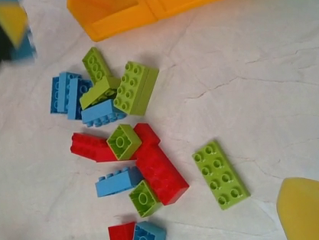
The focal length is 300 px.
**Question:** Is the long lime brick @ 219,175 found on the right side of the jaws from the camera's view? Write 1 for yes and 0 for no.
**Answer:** 1

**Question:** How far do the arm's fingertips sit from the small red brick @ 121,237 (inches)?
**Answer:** Right now, the small red brick @ 121,237 is 12.5in from the gripper tips.

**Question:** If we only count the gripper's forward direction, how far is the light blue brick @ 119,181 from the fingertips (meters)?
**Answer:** Measured along the approach axis, the fingertips are short of the light blue brick @ 119,181 by 0.212m.

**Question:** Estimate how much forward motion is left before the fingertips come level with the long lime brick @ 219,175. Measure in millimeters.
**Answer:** The gripper's remaining advance to be level with the long lime brick @ 219,175 is 167mm.

